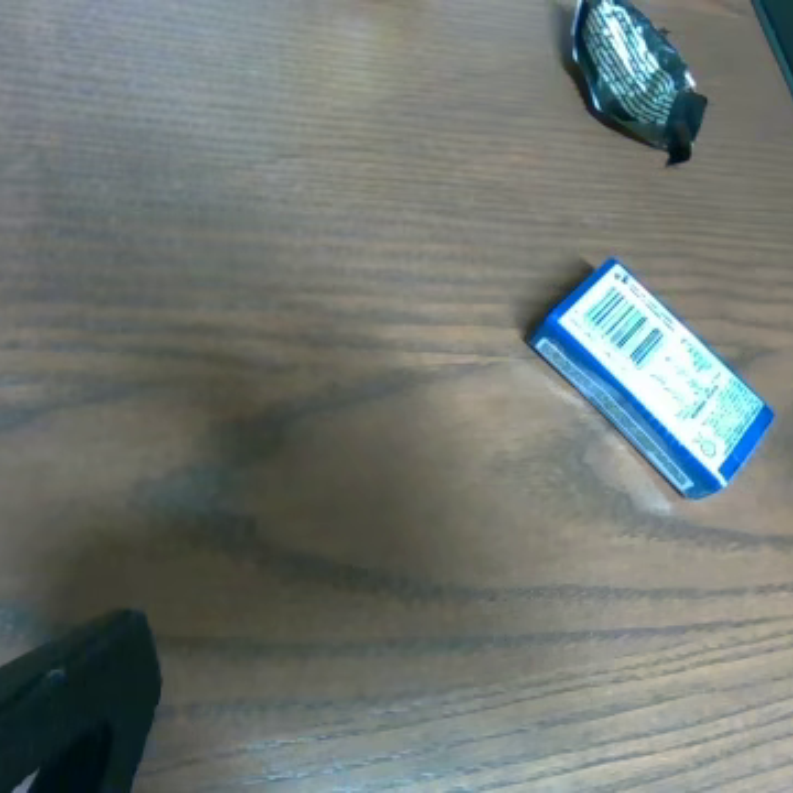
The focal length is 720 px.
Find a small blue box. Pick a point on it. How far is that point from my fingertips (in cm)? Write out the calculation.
Where the fingertips would meet: pixel (472, 651), depth ≈ 9.5 cm
Small blue box: pixel (681, 406), depth ≈ 22.4 cm
Ahead = object depth - fingertip depth = 22.4 - 9.5 = 12.9 cm
Right of the fingertips ≈ 6.4 cm
Down from the fingertips ≈ -3.1 cm
Straight-line distance = sqrt(ahead^2 + right^2 + down^2) = sqrt(12.9^2 + 6.4^2 + (-3.1)^2) = 14.7 cm
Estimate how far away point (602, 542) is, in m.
0.22
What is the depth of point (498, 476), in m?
0.22
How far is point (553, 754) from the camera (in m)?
0.20
